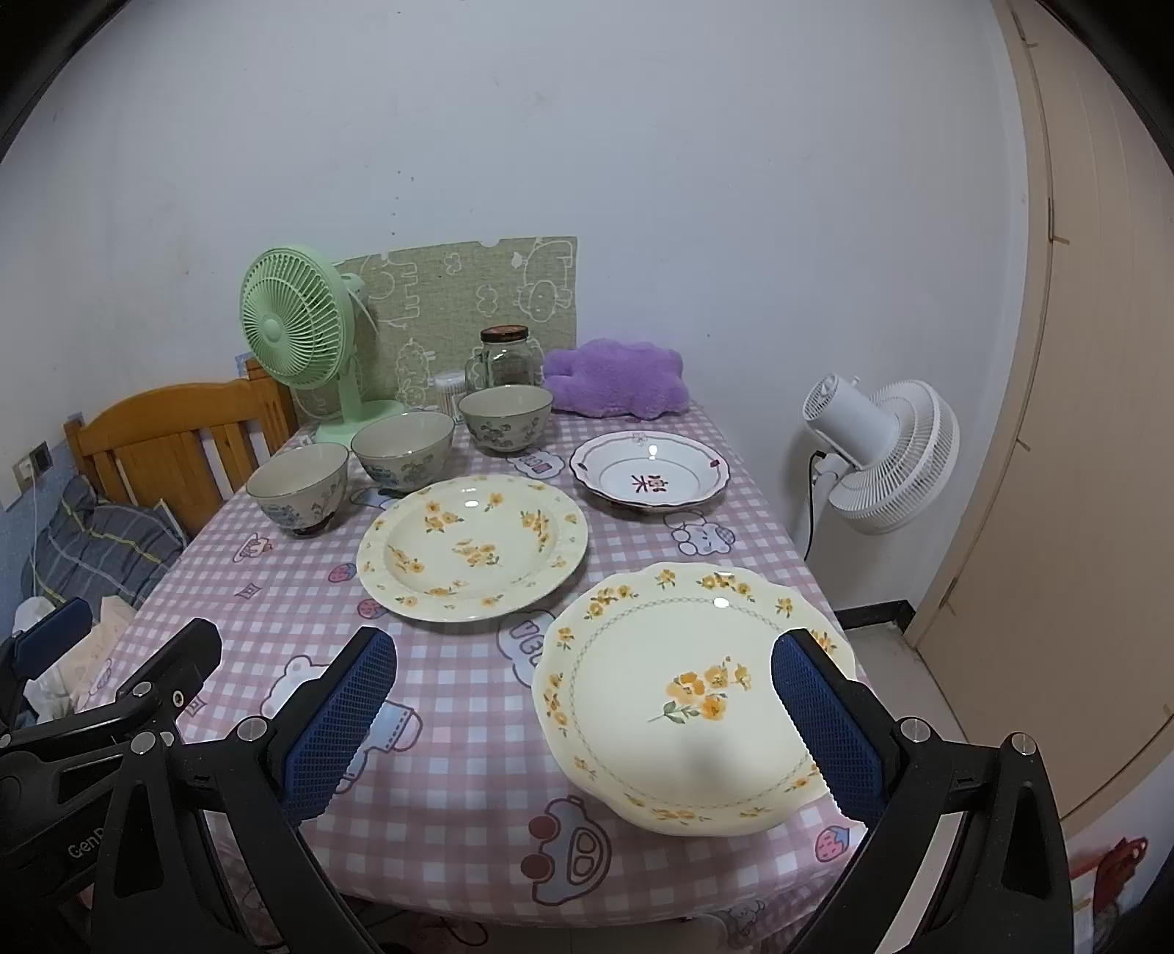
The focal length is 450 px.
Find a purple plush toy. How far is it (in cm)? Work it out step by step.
Position in the image: (601, 379)
Endpoints: (544, 375), (682, 381)
Size in pixels = sqrt((682 - 544)**2 + (381 - 375)**2) = 138 px
Actual size ~ 21.6 cm
Distance = focal length * actual size / size in pixels = 450 * 21.6 / 138 = 70.4 cm
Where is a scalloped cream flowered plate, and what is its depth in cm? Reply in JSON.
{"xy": [467, 548], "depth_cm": 41.1}
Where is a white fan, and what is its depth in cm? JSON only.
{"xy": [894, 442], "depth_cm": 59.7}
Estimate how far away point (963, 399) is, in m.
0.779
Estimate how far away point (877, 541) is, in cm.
101.2
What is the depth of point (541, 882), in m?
0.175
